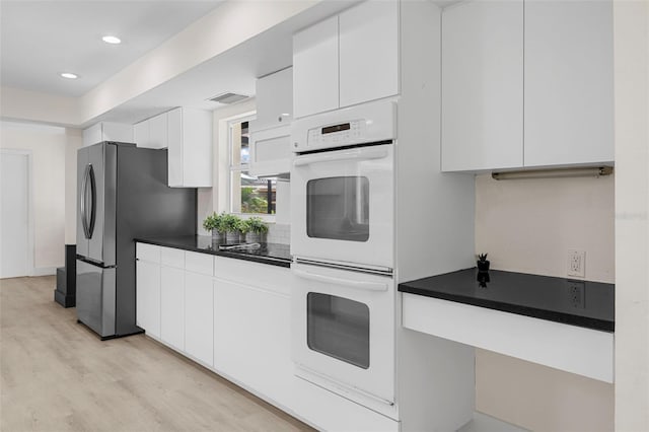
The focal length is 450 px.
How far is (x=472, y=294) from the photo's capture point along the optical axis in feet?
5.54

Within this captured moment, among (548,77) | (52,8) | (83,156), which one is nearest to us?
(548,77)

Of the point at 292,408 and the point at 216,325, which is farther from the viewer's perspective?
the point at 216,325

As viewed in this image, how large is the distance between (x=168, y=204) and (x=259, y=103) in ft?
5.59

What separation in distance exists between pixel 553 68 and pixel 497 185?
0.62 m

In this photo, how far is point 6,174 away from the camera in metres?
6.93

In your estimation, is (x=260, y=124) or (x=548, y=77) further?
(x=260, y=124)

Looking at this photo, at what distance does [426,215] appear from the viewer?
2010mm

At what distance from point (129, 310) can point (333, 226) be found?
9.00 feet

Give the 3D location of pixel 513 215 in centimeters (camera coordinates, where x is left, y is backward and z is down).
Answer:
(-90, -213, 0)

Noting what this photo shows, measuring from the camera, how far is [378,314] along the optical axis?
1.92m

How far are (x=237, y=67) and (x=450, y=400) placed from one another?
7.73ft

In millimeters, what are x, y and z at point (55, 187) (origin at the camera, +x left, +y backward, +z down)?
(4451, -7379, -478)

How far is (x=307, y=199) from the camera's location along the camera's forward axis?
2.23 metres

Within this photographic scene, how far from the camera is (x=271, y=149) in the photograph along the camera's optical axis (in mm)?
2951

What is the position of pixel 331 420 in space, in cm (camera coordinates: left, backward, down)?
(-3, -217, 99)

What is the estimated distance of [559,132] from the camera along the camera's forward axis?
174cm

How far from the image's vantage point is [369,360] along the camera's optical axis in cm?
196

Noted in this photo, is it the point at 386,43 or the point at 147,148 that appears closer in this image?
the point at 386,43

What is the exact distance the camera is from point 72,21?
3047 mm

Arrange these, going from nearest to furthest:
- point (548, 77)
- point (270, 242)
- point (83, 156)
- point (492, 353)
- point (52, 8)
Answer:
point (548, 77) < point (492, 353) < point (52, 8) < point (270, 242) < point (83, 156)

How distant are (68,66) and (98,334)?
2404mm

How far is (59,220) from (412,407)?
24.0ft
